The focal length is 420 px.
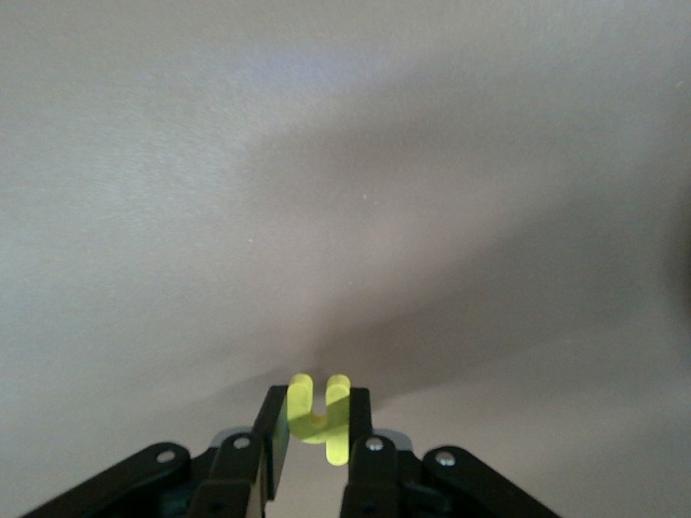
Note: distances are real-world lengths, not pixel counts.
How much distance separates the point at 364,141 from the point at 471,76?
0.044 m

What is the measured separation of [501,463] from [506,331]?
0.066m

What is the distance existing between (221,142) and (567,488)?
0.216 meters

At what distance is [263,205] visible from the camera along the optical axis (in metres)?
0.161

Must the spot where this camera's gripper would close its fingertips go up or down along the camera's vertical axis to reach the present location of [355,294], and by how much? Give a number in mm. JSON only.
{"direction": "up", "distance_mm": 46}

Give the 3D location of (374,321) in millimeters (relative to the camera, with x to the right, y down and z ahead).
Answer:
(11, 25, 173)

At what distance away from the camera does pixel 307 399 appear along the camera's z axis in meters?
0.148

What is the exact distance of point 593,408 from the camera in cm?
18.2

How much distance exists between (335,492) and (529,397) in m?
0.100

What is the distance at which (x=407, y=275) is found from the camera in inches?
6.60

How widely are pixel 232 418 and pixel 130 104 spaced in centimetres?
13.6

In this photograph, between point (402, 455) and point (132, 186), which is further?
point (132, 186)

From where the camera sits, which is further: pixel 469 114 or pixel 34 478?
pixel 34 478

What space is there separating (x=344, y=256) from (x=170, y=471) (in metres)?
0.093

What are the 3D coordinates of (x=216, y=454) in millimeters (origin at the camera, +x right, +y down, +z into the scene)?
(-36, 53, 113)

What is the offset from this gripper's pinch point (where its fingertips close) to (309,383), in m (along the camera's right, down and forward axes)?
(-0.003, -0.015, -0.013)

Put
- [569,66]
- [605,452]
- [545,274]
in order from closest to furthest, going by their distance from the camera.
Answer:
[569,66] < [545,274] < [605,452]

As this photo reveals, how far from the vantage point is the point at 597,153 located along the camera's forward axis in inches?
6.06

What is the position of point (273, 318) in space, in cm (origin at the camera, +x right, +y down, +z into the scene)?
(-3.1, 2.4, 17.3)

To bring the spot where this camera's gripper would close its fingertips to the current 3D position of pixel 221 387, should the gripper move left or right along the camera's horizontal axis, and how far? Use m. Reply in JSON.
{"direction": "left", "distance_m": 0.045}

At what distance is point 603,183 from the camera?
157 mm

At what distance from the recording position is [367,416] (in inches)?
5.34

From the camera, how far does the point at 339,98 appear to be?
15.1 cm

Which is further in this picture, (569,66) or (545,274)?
(545,274)

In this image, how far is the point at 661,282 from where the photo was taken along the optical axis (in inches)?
6.56

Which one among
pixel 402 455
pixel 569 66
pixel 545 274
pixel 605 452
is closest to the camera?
pixel 402 455

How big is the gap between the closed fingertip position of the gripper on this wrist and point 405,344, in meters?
0.044
